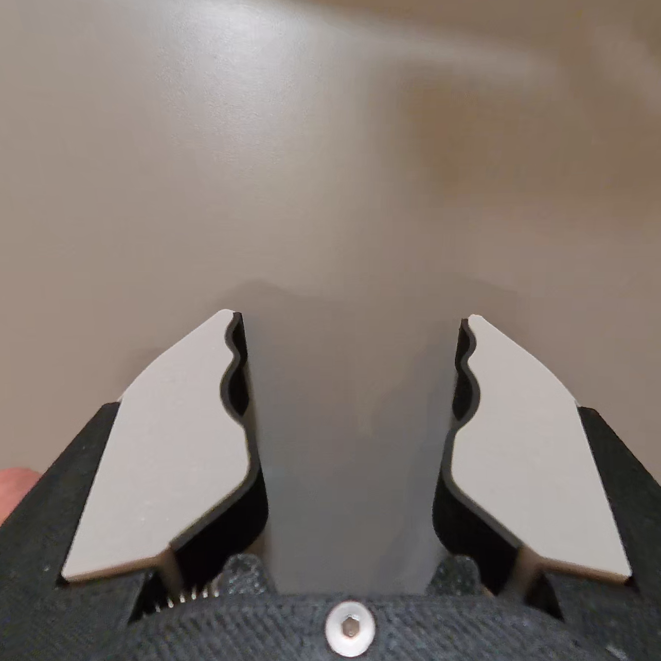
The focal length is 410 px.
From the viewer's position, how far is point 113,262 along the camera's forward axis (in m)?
0.148

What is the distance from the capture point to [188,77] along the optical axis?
16.8 cm

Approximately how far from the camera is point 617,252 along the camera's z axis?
169mm

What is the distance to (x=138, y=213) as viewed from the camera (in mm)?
153

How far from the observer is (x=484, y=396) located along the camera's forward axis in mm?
89

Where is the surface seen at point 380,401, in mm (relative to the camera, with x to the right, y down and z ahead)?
(18, 26, 145)

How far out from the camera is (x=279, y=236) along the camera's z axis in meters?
0.156

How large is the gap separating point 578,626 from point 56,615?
0.224 ft

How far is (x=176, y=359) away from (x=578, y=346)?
146 mm

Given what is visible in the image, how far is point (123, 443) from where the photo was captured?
0.082 meters

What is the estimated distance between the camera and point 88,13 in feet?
0.556

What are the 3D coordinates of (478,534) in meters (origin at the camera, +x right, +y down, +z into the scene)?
(0.025, 0.034, 0.065)

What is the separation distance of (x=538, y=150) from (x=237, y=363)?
160 mm

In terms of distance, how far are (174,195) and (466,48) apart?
14.3 centimetres

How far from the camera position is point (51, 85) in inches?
6.33

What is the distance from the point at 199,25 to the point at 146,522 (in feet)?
0.612

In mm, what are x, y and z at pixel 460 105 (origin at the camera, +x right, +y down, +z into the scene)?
(57, -96, 179)
